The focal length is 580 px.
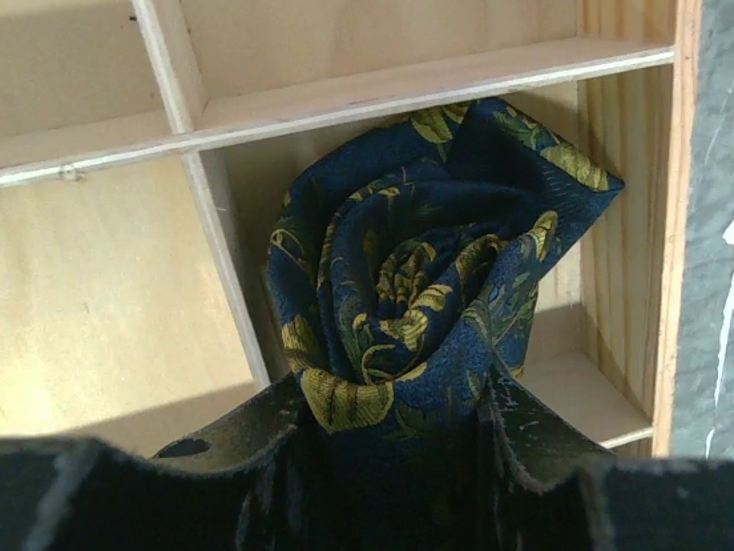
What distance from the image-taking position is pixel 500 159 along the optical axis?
0.159 m

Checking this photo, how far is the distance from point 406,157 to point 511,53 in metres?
0.040

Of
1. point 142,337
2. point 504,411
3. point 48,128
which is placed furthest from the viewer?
point 142,337

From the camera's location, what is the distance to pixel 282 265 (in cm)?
13.0

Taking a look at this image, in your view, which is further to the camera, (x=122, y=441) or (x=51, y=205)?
(x=122, y=441)

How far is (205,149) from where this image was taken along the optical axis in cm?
11.5

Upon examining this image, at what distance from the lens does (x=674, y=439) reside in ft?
0.802

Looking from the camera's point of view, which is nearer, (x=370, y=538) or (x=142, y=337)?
(x=370, y=538)

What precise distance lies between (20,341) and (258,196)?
0.078m

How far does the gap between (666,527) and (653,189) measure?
0.433 feet

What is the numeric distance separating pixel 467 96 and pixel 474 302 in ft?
0.141

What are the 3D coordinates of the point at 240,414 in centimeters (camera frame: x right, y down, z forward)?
(-2.0, 2.2, 9.4)

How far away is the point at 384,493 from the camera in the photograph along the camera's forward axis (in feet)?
0.351

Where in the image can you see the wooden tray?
(407, 79)

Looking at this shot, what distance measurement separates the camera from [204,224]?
12.0cm

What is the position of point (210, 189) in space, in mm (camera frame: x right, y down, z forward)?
(-30, -17, 118)

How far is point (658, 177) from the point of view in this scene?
0.457 feet

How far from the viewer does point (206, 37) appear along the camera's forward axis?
0.148 metres
